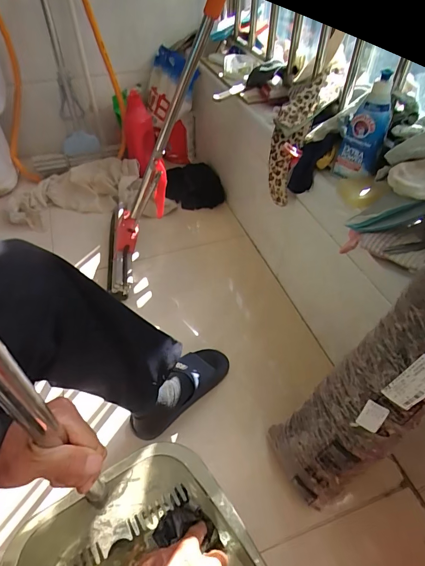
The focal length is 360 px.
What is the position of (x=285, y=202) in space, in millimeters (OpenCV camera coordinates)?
(172, -190, 848)

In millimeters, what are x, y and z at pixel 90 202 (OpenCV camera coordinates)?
(-427, -282, 1251)

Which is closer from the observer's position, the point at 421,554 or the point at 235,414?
the point at 421,554

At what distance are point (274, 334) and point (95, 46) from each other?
119.1 cm

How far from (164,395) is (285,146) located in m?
0.58

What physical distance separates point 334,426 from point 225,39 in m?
1.15

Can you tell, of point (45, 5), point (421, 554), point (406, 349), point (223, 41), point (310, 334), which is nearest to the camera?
point (406, 349)

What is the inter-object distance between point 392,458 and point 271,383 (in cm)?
27.9

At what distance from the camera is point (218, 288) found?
1008 mm

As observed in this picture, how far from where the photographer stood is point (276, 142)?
2.674ft

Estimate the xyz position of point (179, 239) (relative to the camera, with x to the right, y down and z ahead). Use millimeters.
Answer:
(-105, -138, 1142)

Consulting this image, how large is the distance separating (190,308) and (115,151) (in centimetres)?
78.6

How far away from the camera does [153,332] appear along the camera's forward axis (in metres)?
0.60

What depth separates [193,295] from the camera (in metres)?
1.01

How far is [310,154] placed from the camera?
0.74 metres

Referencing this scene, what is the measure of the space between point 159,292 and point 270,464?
0.53 meters

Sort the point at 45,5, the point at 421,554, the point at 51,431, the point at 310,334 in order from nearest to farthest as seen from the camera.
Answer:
the point at 51,431 < the point at 421,554 < the point at 310,334 < the point at 45,5

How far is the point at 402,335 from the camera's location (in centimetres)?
46.1

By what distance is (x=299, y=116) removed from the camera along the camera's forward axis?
780mm

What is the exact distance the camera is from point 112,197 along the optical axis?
127.6 centimetres

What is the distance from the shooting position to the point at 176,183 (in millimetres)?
1265

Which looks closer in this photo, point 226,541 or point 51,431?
point 51,431

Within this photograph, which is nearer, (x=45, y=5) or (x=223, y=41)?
(x=223, y=41)
